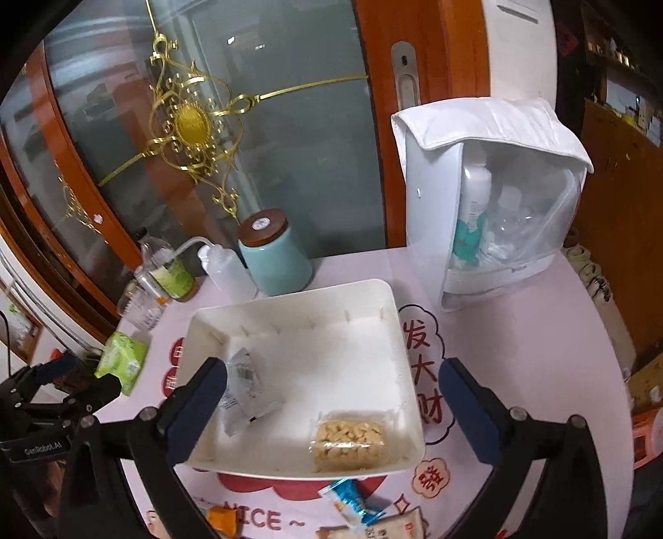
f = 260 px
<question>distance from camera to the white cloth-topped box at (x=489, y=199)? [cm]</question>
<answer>It's roughly 25.1 centimeters from the lens.</answer>
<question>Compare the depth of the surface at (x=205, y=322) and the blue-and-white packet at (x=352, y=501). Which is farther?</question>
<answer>My answer is the surface at (x=205, y=322).</answer>
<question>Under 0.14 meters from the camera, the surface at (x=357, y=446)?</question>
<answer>No</answer>
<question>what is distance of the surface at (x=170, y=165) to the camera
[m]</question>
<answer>Roughly 0.362 meters.</answer>
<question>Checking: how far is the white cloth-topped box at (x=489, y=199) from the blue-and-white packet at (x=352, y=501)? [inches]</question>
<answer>They're about 15.6 inches apart.</answer>
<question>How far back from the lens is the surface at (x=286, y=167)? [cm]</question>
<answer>Somewhere near 39.9 centimeters.</answer>
